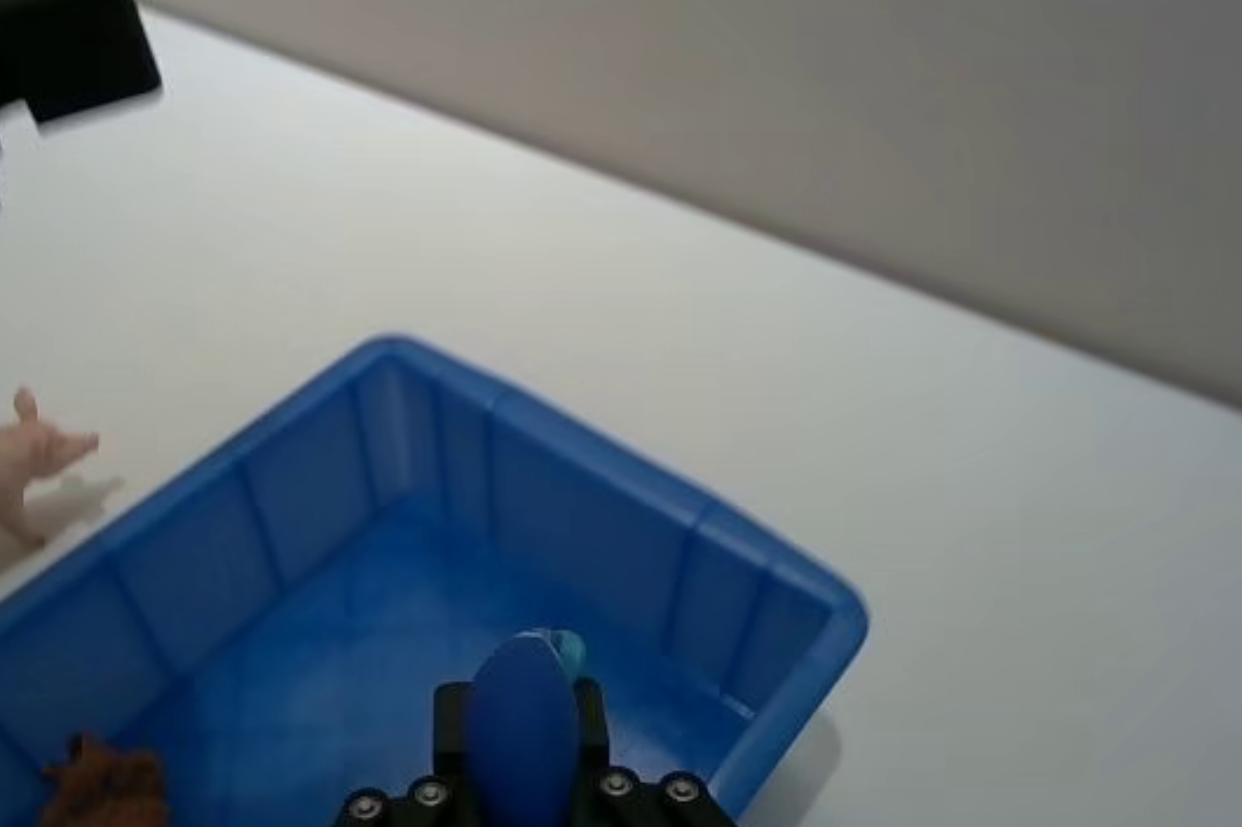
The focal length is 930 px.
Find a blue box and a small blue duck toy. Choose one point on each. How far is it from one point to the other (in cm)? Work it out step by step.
Blue box: at (413, 514), depth: about 35.3 cm
Small blue duck toy: at (523, 708), depth: about 15.7 cm
Offset in the image plane: about 4.2 cm
Depth offset = 35.3 - 15.7 = 19.6 cm
Straight-line distance = sqrt(offset in the image plane^2 + depth offset^2) = sqrt(4.2^2 + 19.6^2) = 20.0 cm
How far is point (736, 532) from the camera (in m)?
0.26
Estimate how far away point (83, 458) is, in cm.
39.1
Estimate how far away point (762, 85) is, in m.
0.44
